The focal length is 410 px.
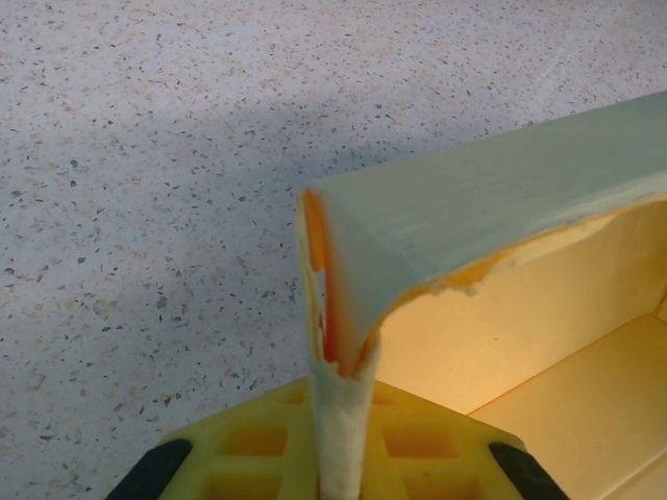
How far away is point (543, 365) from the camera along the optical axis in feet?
0.548

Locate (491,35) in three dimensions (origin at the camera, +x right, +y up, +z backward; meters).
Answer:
(0.126, 0.170, -0.320)

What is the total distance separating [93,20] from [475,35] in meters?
0.268

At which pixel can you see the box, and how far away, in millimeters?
(469, 198), 65 millimeters

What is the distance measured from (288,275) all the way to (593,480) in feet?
0.470

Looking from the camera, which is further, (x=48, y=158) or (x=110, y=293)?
(x=48, y=158)

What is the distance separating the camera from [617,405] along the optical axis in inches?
6.44

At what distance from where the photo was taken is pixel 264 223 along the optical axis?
196 millimetres

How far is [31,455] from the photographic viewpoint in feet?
0.443

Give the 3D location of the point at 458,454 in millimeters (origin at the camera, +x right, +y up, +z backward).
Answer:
(19, -31, -61)

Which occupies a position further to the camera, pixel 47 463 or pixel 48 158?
pixel 48 158

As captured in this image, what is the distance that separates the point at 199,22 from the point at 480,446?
284 millimetres

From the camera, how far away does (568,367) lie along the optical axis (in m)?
0.172

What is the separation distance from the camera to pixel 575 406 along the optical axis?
16.3cm

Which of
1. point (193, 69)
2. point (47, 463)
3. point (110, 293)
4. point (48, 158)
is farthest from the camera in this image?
point (193, 69)

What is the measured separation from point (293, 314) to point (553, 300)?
0.104m

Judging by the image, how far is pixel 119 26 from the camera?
0.240 metres

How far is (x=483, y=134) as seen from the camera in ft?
0.853
